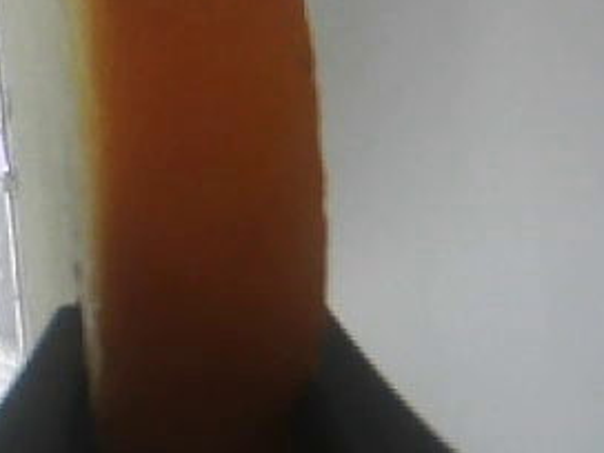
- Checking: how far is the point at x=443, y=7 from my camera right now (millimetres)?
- It's about 222 mm away.
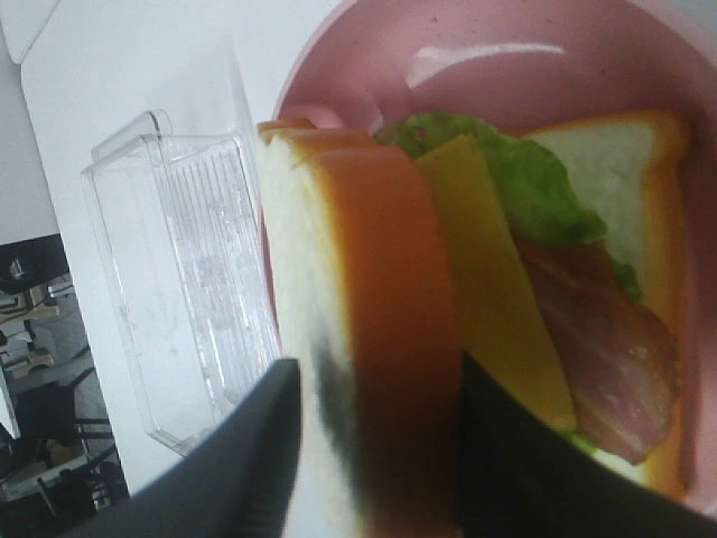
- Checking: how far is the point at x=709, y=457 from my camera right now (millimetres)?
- It's about 148 mm away.
